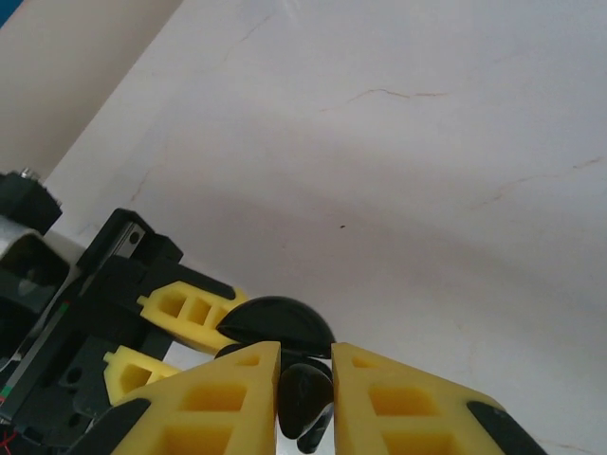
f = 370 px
Of the spot at (355, 95) and the black earbud seen at (303, 396), the lower depth value goes to the black earbud seen at (303, 396).
Of the spot at (126, 82) and the spot at (296, 134), the lower depth value goes to the spot at (296, 134).
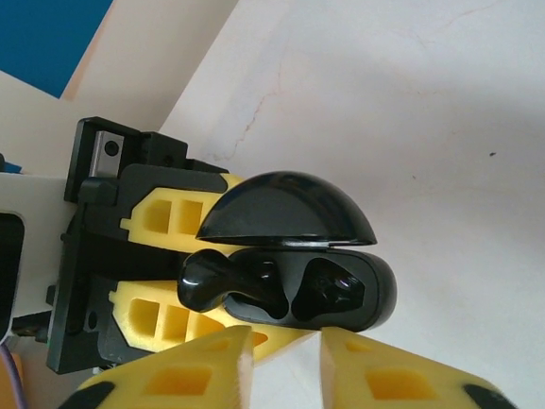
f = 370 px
Of the charging case seen at (359, 296) and the spot at (85, 278), the lower depth value goes to the charging case seen at (359, 296).
Of the spot at (166, 10) and the spot at (365, 260), the lower depth value goes to the spot at (365, 260).
